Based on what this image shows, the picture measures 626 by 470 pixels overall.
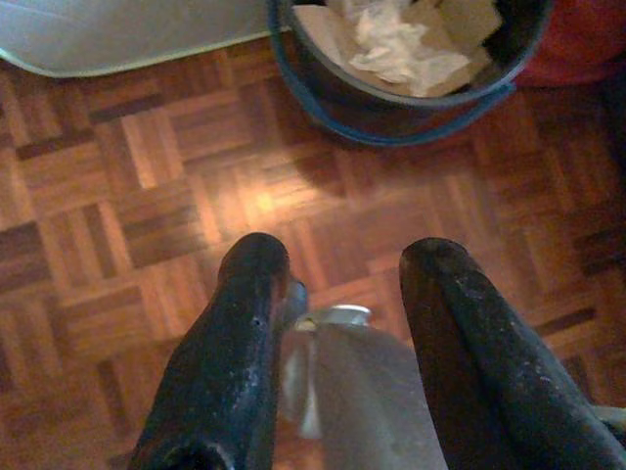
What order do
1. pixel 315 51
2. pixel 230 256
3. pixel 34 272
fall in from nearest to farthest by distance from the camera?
pixel 230 256
pixel 315 51
pixel 34 272

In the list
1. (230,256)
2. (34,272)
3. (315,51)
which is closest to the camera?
(230,256)

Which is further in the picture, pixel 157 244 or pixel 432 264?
pixel 157 244

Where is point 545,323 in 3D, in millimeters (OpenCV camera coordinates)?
(383, 145, 646)

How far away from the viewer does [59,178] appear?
62.8cm

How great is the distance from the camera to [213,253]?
622 mm

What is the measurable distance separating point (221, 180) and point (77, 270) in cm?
26.1

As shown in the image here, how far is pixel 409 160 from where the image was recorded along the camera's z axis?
645 mm

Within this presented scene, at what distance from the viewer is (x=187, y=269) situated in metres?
0.618

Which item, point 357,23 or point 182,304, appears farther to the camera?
point 182,304

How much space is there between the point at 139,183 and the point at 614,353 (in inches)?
32.47

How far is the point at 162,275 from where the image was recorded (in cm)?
61.6

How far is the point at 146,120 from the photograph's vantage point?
625 mm

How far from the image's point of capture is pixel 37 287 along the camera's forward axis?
0.608m

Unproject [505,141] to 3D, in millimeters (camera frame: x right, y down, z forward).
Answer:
(320, -157, 652)

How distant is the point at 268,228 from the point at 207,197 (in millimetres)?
107

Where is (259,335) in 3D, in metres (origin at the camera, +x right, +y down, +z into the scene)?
(-0.009, 0.016, 0.063)

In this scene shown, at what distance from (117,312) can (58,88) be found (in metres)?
0.367

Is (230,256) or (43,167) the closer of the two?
(230,256)

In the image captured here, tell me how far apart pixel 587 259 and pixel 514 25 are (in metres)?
0.424

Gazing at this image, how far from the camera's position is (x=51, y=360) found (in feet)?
1.973

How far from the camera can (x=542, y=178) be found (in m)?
0.653

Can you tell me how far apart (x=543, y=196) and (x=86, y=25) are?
71.2cm
